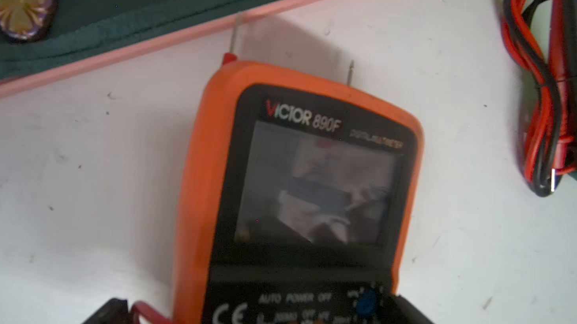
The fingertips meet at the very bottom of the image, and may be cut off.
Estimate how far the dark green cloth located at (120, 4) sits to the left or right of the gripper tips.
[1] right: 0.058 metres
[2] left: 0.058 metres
[2] left: 0.058 metres
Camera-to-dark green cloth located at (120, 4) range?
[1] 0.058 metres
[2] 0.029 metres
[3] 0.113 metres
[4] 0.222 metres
[3] 0.113 metres
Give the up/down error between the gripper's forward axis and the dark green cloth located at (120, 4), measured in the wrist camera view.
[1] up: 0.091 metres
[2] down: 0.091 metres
[1] up: 0.091 metres
